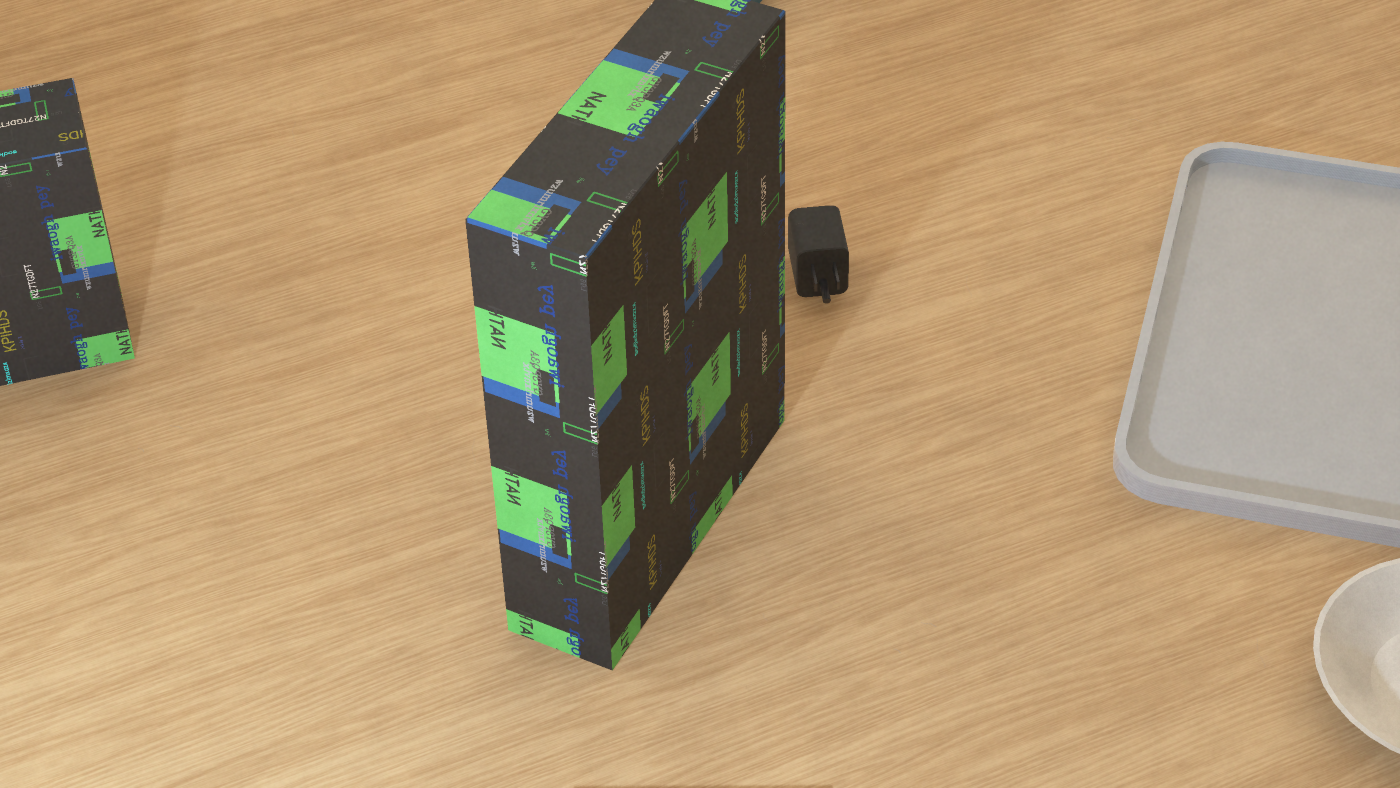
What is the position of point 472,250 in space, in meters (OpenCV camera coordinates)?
(-0.102, -0.065, 1.244)

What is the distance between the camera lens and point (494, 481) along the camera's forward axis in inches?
53.13

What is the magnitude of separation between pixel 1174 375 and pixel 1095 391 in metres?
0.05

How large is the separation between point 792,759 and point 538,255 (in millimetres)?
303

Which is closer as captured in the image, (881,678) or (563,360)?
(563,360)

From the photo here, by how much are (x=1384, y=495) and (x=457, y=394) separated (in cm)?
51.1

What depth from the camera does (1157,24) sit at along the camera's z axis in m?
1.79

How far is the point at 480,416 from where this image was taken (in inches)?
60.69

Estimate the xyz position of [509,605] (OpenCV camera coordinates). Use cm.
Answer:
(-9.7, 10.8, 141.3)

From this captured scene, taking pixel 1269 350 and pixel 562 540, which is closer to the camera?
pixel 562 540

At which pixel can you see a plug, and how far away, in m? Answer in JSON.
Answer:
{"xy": [818, 251], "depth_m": 1.582}

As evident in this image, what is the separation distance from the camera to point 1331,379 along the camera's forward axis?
1.54 meters

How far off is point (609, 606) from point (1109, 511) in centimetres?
28.8

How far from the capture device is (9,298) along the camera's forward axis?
1.52 m

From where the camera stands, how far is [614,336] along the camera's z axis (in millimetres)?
1270

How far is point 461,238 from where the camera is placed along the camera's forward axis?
165.0 centimetres

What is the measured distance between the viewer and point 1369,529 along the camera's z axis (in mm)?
1454
